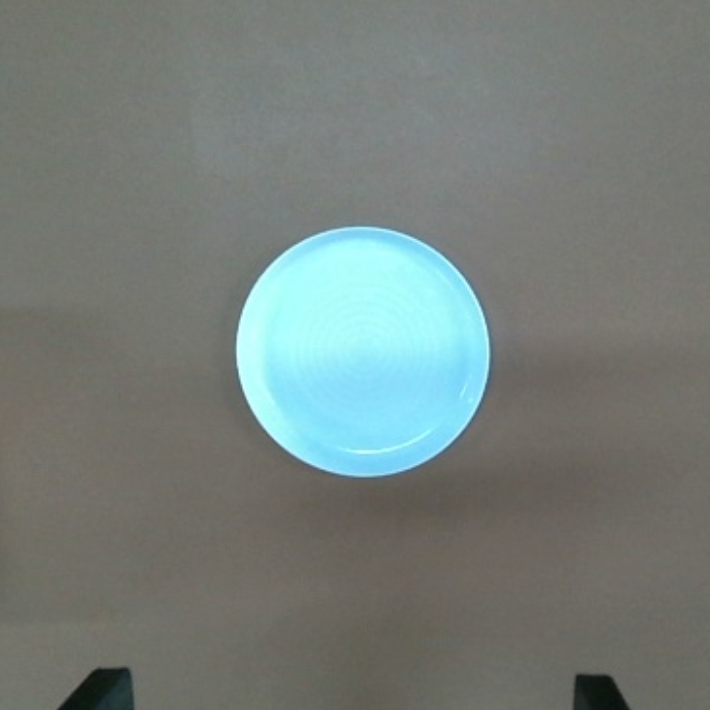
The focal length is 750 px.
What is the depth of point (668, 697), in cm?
64.4
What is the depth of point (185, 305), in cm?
55.8
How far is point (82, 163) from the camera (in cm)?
53.2
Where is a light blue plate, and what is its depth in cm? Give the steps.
Pixel: (363, 352)
Edge pixels: (237, 352), (489, 352)
Size in pixels = 489 - 237 = 252 px
Real size ≈ 18.5 cm
Distance = focal length × real size / size in pixels = 750 × 18.5 / 252 = 55.1 cm
